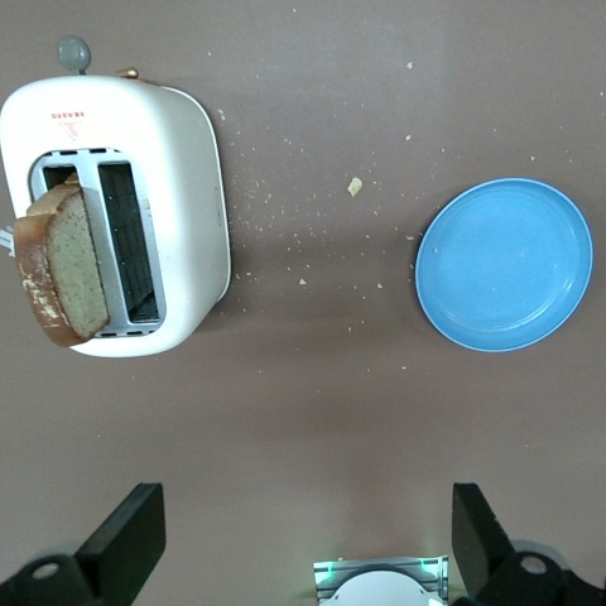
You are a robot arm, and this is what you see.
If this photo were rotated 360 degrees, which side would the toaster be on, left or right?
A) right B) left

B

If this photo were printed and then turned round through a half circle, which side would the toaster be on, right or left?
A) right B) left

A

